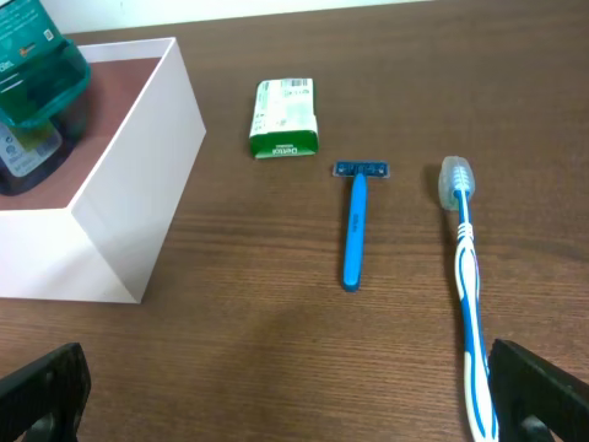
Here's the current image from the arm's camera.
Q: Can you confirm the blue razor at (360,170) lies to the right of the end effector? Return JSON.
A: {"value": true}
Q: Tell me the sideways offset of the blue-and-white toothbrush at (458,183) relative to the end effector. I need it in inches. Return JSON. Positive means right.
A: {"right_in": 4.7}
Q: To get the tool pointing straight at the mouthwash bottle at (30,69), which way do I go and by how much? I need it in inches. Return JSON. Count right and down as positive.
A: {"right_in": -6.8, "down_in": -2.1}
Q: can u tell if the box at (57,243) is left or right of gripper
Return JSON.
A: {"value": "left"}
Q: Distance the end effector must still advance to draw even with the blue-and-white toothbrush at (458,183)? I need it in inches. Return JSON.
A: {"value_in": 7.2}
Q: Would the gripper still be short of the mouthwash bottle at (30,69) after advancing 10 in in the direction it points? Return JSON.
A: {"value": false}
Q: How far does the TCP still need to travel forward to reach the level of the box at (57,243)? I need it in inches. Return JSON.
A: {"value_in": 4.7}
